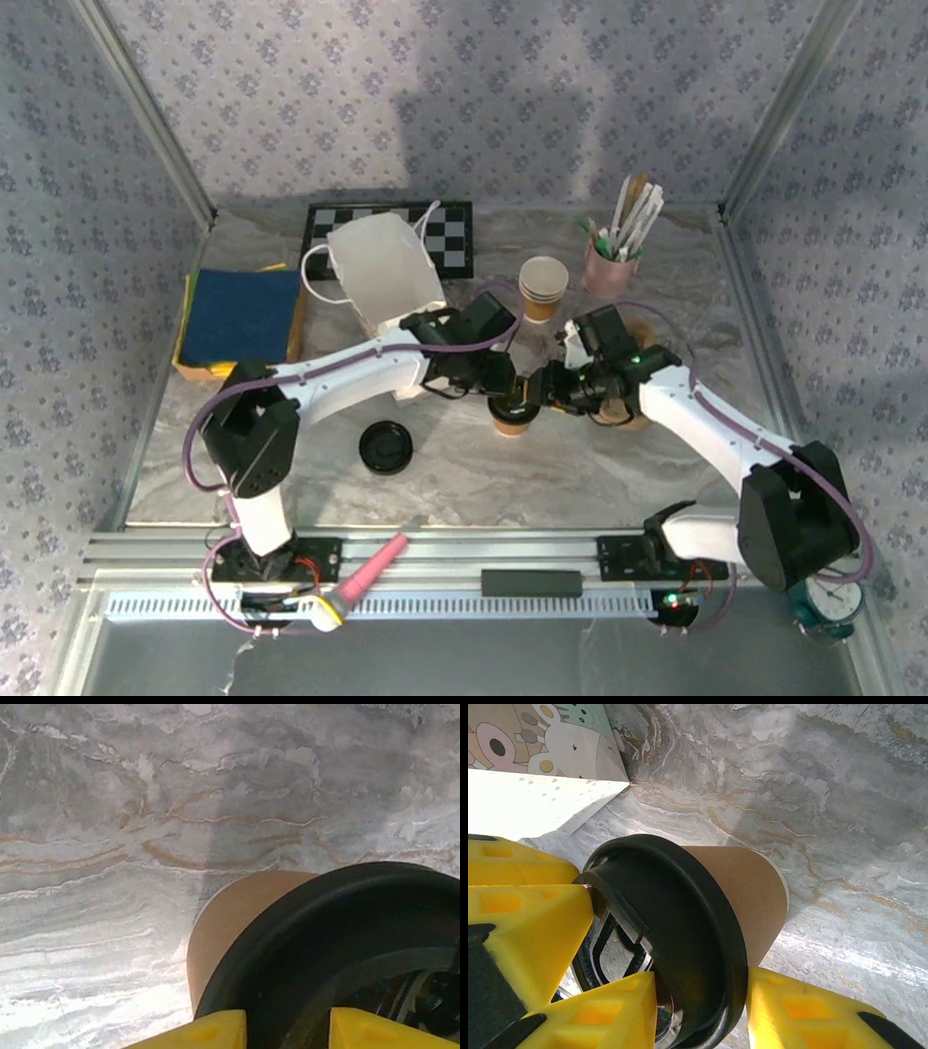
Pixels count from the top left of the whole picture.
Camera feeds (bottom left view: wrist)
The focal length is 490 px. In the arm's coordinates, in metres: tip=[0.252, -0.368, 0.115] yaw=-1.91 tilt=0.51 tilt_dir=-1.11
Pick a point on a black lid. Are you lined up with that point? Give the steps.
Black lid: pixel (372, 914)
Where the gripper would land: (286, 1036)
Error right in the image ≈ 0.020 m
Error up in the image ≈ 0.022 m
Image right, in the arm's axes = (cos(yaw), sin(yaw)) = (cos(-1.91), sin(-1.91)) = (-0.333, -0.943)
Image up, in the arm's axes = (-sin(yaw), cos(yaw)) = (0.943, -0.333)
Move = error right × image right + error up × image up = 0.020 × (-0.333, -0.943) + 0.022 × (0.943, -0.333) = (0.014, -0.026) m
Target = tip + move = (0.252, -0.368) + (0.014, -0.026) = (0.266, -0.394) m
Distance to move = √(0.014² + (-0.026)²) = 0.030 m
Lined up (within 0.02 m)? 0.030 ≥ 0.02, so no
